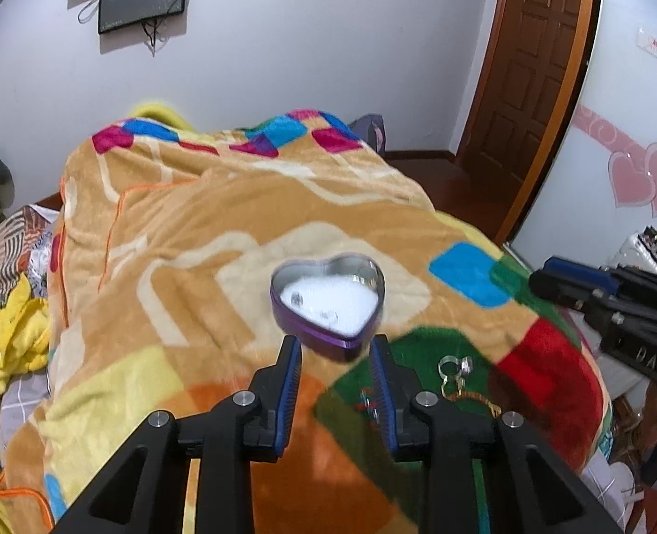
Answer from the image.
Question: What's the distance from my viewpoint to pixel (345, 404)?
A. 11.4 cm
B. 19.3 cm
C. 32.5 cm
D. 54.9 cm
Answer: B

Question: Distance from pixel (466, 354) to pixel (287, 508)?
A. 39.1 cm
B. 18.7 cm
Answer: B

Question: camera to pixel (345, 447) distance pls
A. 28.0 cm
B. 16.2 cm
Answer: B

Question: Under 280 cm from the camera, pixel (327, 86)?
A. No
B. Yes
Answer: B

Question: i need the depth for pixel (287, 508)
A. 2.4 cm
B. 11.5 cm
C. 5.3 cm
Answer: B

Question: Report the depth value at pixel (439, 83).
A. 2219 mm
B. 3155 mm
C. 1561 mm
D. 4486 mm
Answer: C

